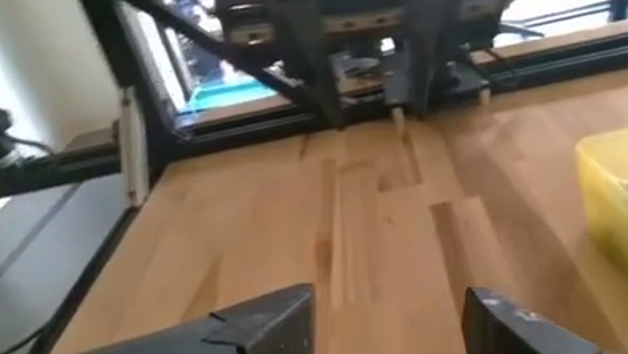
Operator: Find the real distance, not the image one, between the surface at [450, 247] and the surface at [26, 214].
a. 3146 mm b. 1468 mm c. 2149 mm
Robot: a
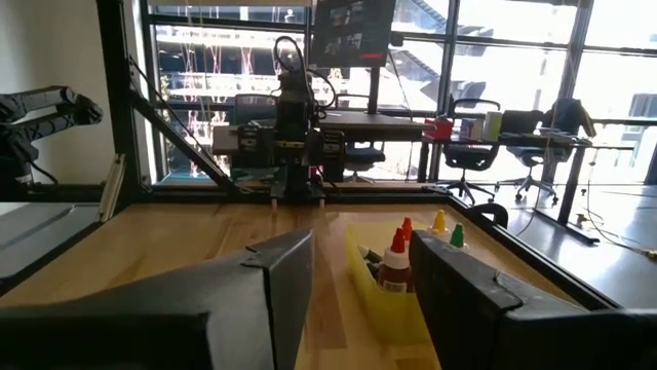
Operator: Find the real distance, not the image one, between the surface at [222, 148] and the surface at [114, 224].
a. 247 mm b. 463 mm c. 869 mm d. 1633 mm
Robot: b
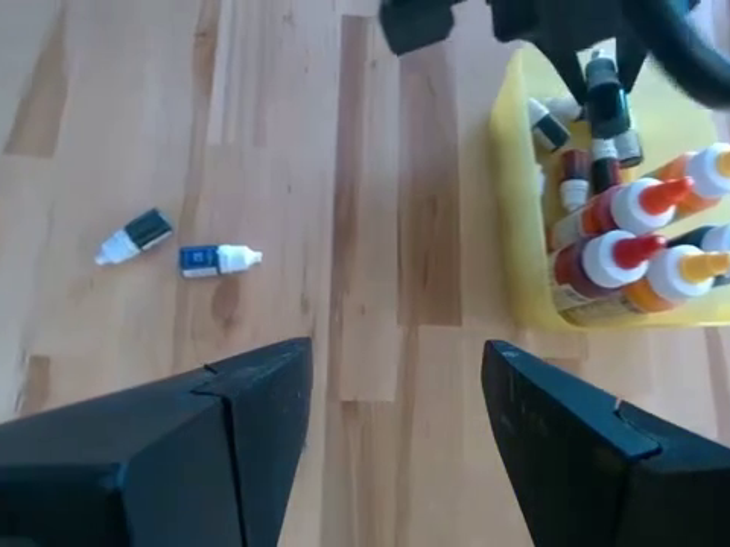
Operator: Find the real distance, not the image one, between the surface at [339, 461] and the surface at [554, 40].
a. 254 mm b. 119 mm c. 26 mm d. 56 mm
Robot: a
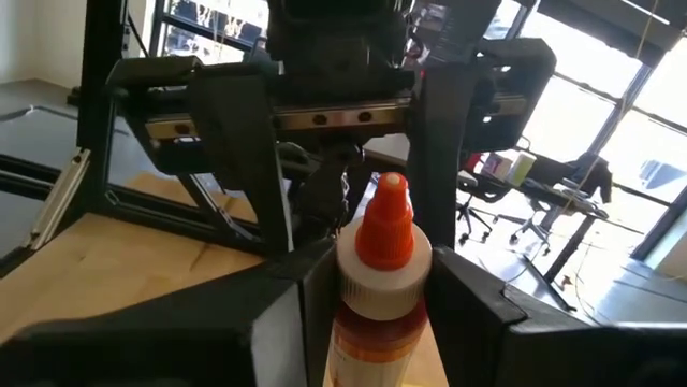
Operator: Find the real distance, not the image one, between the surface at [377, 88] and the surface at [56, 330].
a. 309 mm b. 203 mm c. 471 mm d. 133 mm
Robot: d
